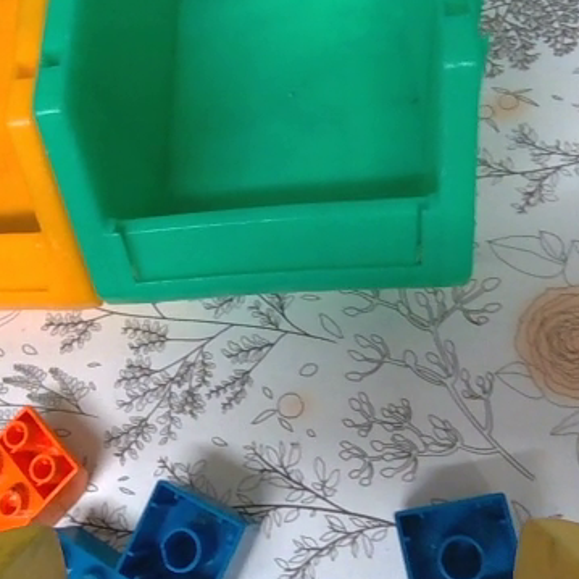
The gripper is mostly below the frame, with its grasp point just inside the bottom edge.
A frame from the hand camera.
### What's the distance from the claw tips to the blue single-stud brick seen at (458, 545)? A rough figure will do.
4 in.

